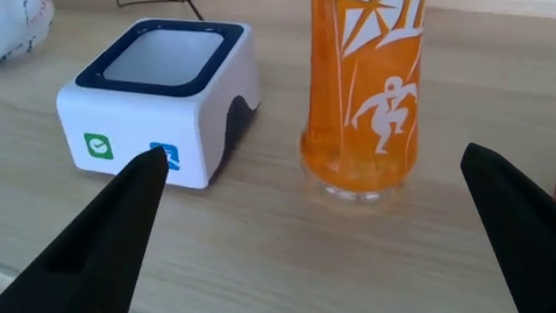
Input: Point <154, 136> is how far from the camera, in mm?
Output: 209
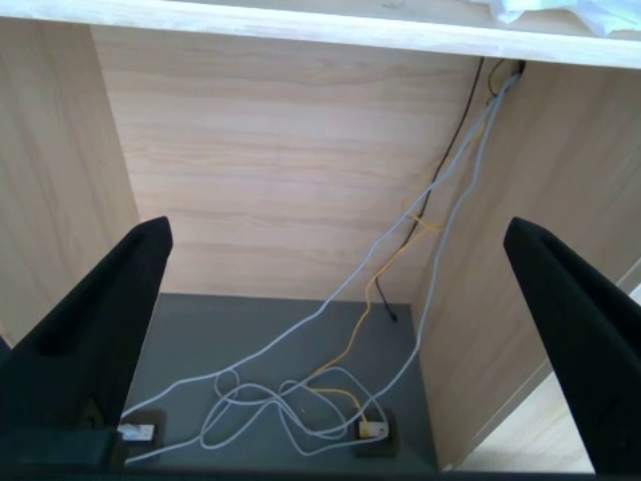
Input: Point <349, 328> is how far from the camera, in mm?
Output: 1206
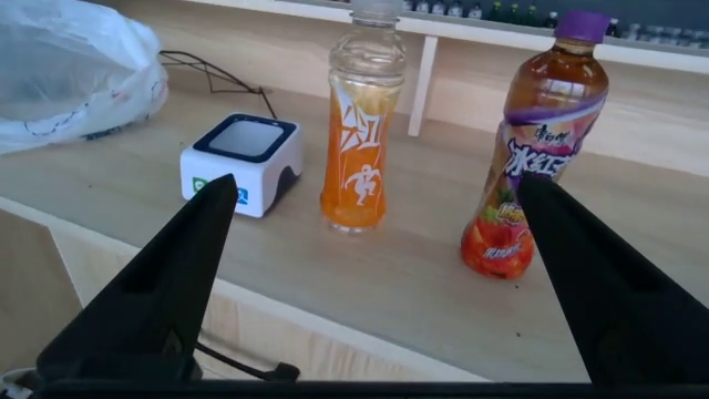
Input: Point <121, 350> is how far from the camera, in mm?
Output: 60
